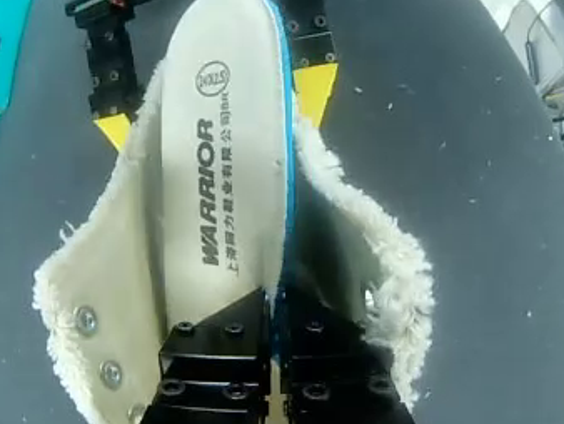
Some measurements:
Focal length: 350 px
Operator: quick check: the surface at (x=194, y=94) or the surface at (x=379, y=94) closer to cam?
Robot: the surface at (x=194, y=94)
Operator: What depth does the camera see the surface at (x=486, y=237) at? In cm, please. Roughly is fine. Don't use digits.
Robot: sixteen centimetres
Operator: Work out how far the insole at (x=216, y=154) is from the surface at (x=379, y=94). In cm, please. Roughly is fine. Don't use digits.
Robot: eleven centimetres
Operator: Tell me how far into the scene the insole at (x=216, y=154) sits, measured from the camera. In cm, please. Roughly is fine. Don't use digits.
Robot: eleven centimetres
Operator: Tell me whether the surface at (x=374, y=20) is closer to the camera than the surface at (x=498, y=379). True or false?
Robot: false
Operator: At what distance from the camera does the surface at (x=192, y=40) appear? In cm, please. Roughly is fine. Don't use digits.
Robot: eleven centimetres
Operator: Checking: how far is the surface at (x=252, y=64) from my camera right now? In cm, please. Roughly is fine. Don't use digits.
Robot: eleven centimetres
